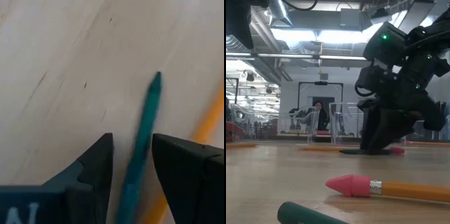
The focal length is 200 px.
To center the short dark teal crayon at pixel (142,140) on the gripper's axis, what sideways and vertical motion is required?

The gripper is lined up with the short dark teal crayon at pixel (142,140) once it moves 4mm right and 3mm up.

